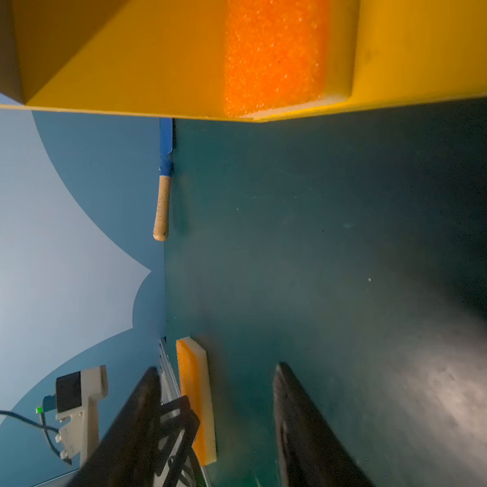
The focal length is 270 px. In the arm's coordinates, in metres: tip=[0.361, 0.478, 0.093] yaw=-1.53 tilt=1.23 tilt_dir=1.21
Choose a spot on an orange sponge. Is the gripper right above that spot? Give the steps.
Orange sponge: pixel (275, 31)
Going straight down, the gripper lands at: (367, 337)
Error right in the picture ≈ -0.016 m
Error up in the picture ≈ 0.122 m
Picture right, in the arm's axes = (cos(yaw), sin(yaw)) = (cos(-1.53), sin(-1.53)) = (0.041, -0.999)
Picture up, in the arm's axes = (-sin(yaw), cos(yaw)) = (0.999, 0.041)
Move = error right × picture right + error up × picture up = -0.016 × (0.041, -0.999) + 0.122 × (0.999, 0.041) = (0.121, 0.021) m
Goal = tip + move = (0.361, 0.478) + (0.121, 0.021) = (0.482, 0.499) m
Length of the move = √(0.121² + 0.021²) = 0.123 m
Lined up (within 0.02 m)? 0.123 ≥ 0.02, so no
